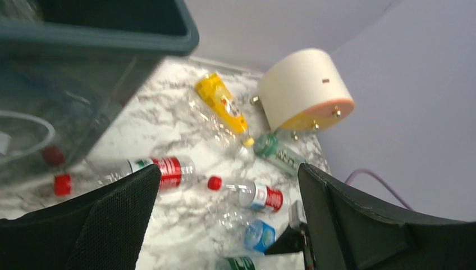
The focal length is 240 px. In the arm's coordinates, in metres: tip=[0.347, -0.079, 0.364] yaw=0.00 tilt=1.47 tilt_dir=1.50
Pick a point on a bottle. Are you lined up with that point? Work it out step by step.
Bottle: at (261, 198)
Spot straight below the gripper: (99, 246)
Offset right in the picture ~ 0.299 m
Offset up in the picture ~ 0.123 m
Picture right, in the arm's axes = (cos(yaw), sin(yaw)) = (cos(0.00), sin(0.00)) = (1.000, 0.000)
Picture up, in the arm's axes = (-sin(yaw), cos(yaw)) = (0.000, 1.000)
Move = offset right * picture right + offset up * picture up = 0.299 * (1.000, 0.000) + 0.123 * (0.000, 1.000) = (0.299, 0.123) m
New position = tip + move = (0.347, -0.079) + (0.299, 0.123) = (0.646, 0.044) m
Distance to move = sqrt(0.299**2 + 0.123**2) = 0.323 m
Lined up (within 0.02 m)? 0.323 >= 0.02, so no
